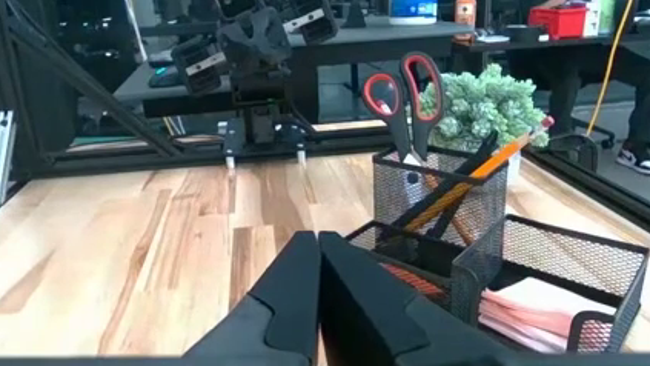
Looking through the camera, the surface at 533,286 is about 0.415 metres away.
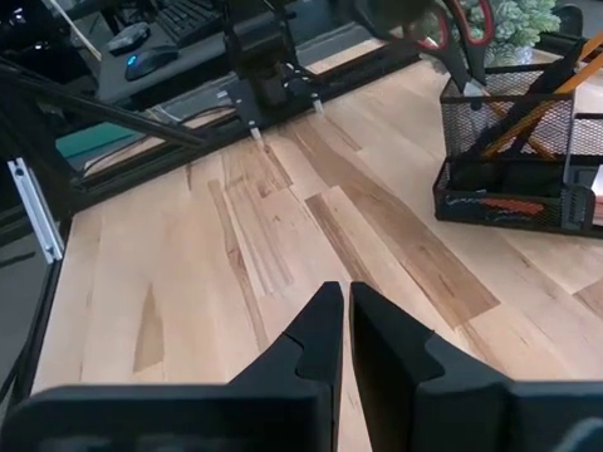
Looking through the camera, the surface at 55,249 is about 0.546 metres away.
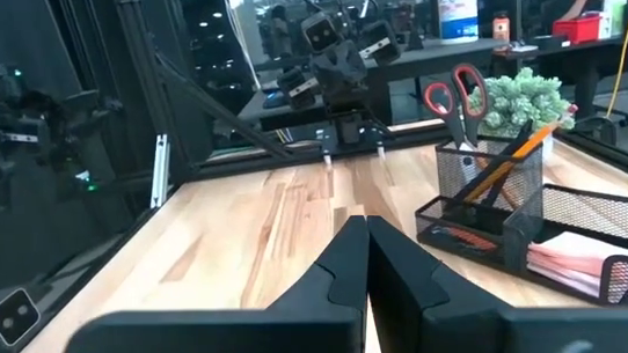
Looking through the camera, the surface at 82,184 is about 0.825 metres away.
